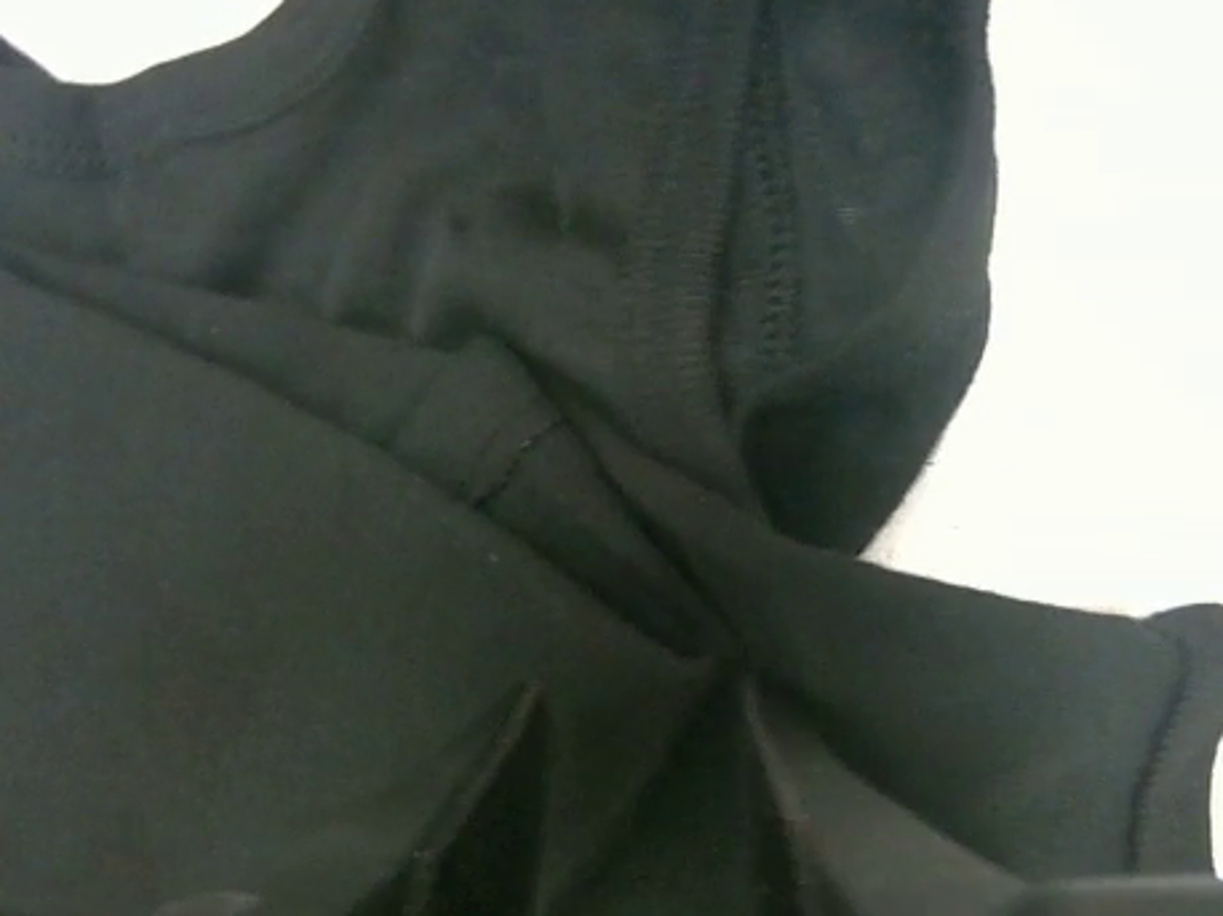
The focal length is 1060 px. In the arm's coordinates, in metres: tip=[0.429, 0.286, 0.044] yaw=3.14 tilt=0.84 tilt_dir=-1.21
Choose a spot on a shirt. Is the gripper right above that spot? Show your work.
Shirt: pixel (484, 265)
Spot straight below the gripper: (647, 699)
Error right in the picture ≈ -0.028 m
Error up in the picture ≈ 0.064 m
Picture right, in the arm's axes = (cos(yaw), sin(yaw)) = (cos(3.14), sin(3.14)) = (-1.000, 0.002)
Picture up, in the arm's axes = (-sin(yaw), cos(yaw)) = (-0.002, -1.000)
Move = error right × picture right + error up × picture up = -0.028 × (-1.000, 0.002) + 0.064 × (-0.002, -1.000) = (0.028, -0.064) m
New position = tip + move = (0.429, 0.286) + (0.028, -0.064) = (0.457, 0.222) m
Distance to move = √(0.028² + (-0.064)²) = 0.070 m
Lined up (within 0.02 m)? 0.070 ≥ 0.02, so no
